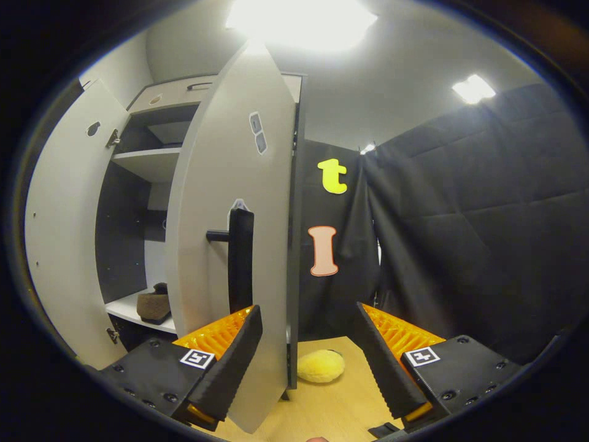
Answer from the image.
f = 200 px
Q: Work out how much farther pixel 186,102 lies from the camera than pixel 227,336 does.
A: approximately 29.8 centimeters
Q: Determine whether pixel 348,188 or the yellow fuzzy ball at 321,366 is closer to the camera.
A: the yellow fuzzy ball at 321,366
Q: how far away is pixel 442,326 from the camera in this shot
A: approximately 58.1 centimeters
